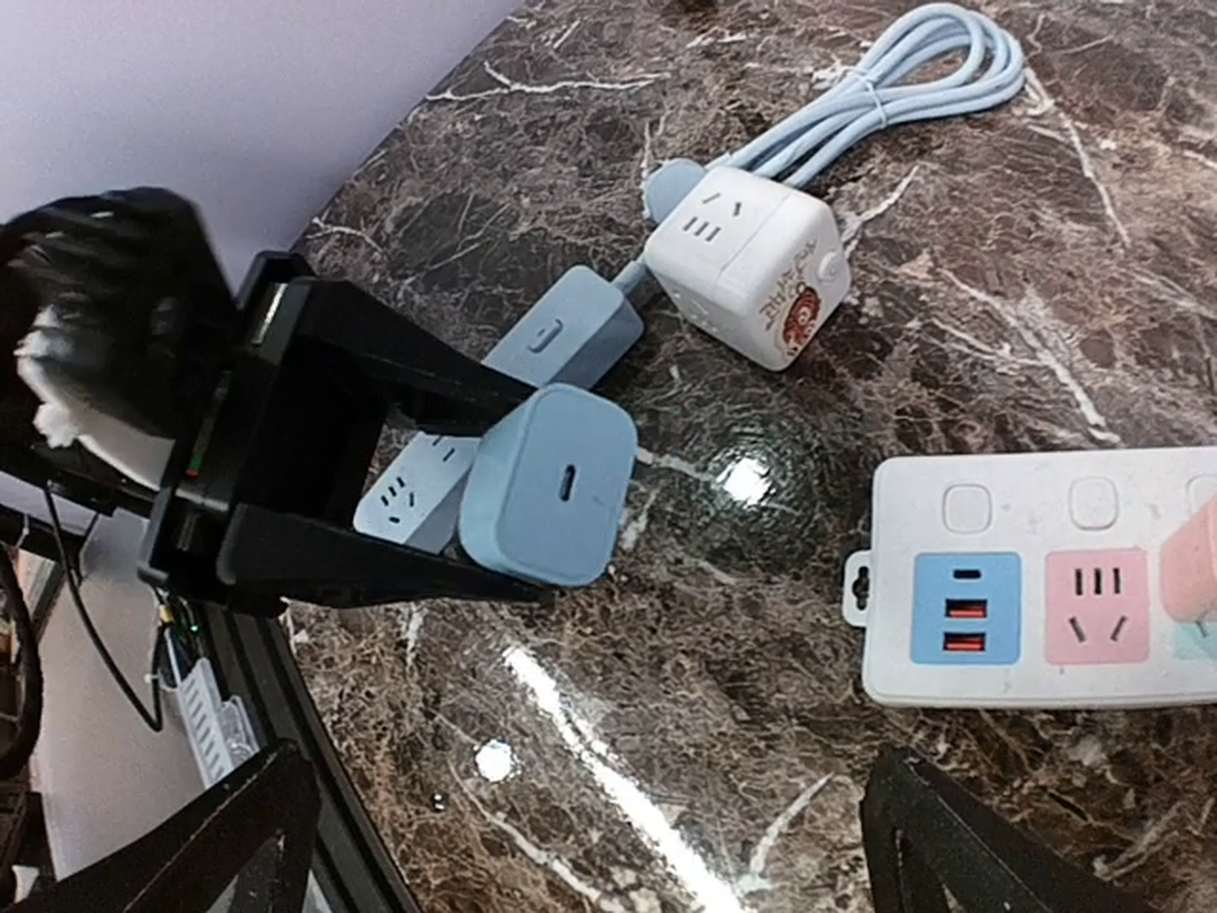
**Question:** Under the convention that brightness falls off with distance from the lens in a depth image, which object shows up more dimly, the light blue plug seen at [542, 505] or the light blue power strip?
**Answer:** The light blue power strip.

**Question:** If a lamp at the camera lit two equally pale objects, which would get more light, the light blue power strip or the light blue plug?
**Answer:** The light blue plug.

